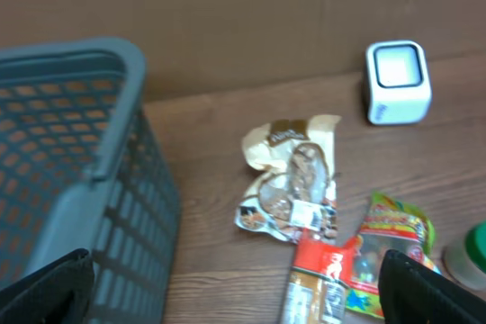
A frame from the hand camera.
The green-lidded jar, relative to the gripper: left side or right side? Right
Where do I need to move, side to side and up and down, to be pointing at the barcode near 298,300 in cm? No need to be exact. 8 cm to the right and 24 cm down
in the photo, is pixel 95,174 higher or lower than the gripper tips Higher
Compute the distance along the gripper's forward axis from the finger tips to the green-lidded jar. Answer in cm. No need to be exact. About 17 cm
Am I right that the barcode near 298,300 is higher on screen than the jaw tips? No
